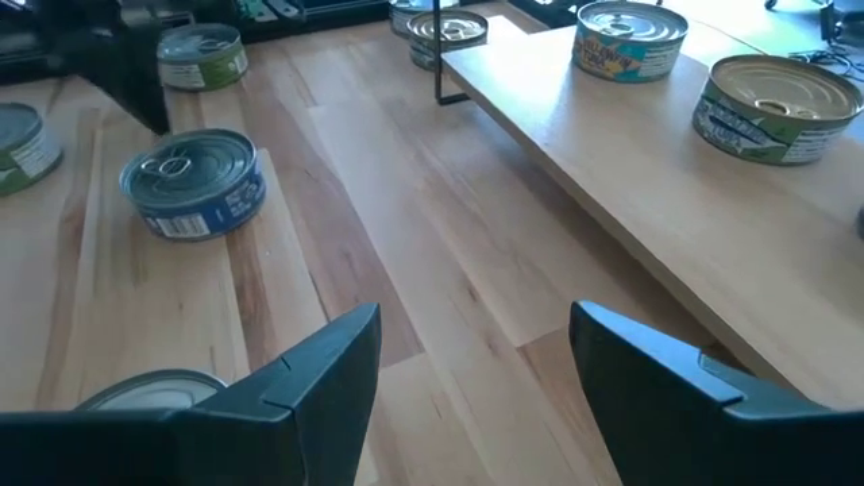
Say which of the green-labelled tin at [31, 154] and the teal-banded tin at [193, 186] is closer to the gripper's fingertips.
The teal-banded tin is the closer one.

